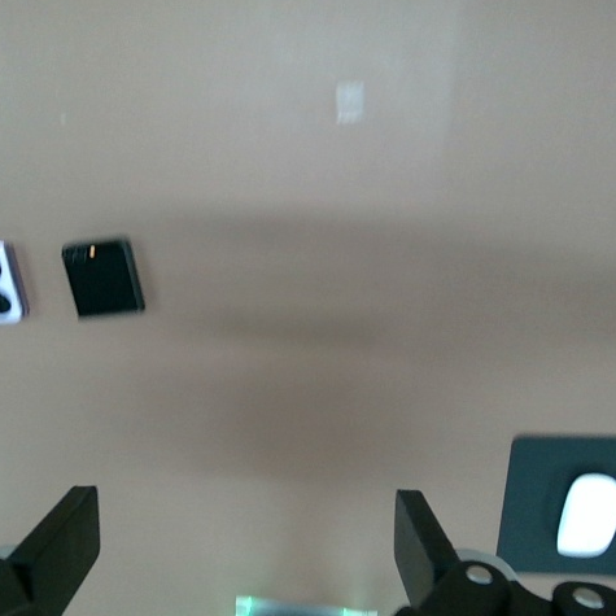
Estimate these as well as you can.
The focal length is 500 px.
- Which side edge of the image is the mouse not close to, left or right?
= left
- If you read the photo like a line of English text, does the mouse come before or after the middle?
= after
